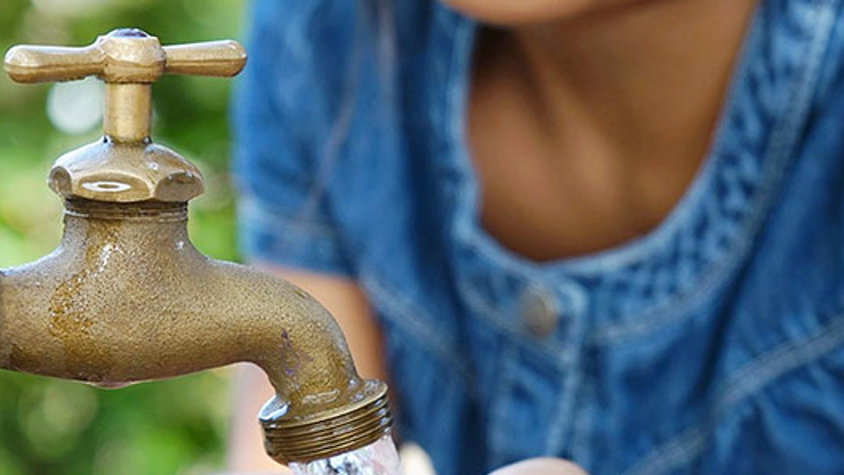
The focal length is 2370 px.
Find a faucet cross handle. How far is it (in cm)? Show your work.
Location: (125, 112)
Endpoints: (122, 202), (128, 29)
Size in the image = √((128 − 122)² + (202 − 29)²) = 173 px
Physical size ≈ 3.5 cm
Depth = focal length × physical size / size in the image = 2370 × 3.5 / 173 = 47.9 cm
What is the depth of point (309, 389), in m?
0.509
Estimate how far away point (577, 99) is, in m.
0.714
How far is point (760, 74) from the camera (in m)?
0.650
